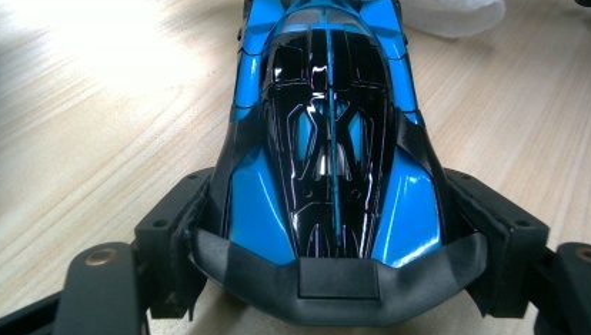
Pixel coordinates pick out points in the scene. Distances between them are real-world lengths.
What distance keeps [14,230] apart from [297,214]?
4.01 inches

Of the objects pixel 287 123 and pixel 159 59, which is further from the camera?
pixel 159 59

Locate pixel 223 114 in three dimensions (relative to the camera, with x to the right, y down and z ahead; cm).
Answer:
(-3.0, -2.2, 13.0)

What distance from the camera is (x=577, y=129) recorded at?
0.13 m

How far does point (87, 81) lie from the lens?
14.0 centimetres

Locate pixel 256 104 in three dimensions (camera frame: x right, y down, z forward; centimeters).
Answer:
(-1.1, -1.8, 8.9)

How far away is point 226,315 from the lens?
0.09 m

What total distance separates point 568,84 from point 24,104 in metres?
0.24

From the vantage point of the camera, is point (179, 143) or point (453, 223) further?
point (179, 143)

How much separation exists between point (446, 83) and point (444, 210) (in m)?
0.09

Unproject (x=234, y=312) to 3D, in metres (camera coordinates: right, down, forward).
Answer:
(-0.018, 0.044, 0.093)

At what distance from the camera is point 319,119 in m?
0.08

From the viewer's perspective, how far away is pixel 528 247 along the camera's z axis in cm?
6.0

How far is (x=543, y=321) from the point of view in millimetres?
58

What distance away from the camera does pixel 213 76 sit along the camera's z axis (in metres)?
0.14

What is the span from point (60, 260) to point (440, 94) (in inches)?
6.23

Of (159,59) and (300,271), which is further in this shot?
(159,59)

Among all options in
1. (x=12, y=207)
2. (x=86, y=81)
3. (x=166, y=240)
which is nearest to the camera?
(x=166, y=240)

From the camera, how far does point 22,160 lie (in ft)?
0.39

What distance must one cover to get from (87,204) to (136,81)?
0.06 metres

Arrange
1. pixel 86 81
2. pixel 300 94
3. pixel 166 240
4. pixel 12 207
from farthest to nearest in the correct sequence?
pixel 86 81
pixel 12 207
pixel 300 94
pixel 166 240

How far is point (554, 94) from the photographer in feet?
0.45

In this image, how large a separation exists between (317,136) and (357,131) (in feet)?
0.03
